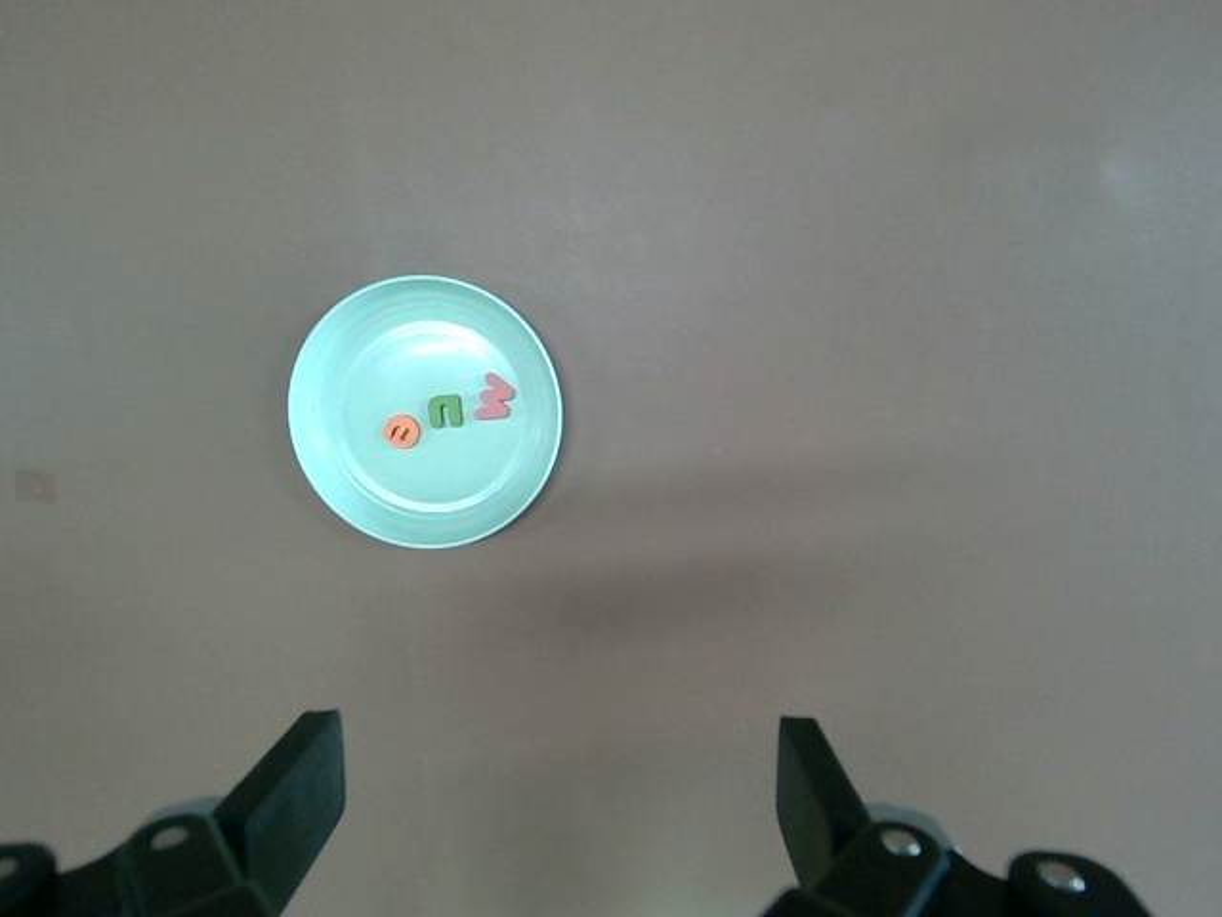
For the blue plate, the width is 197 mm.
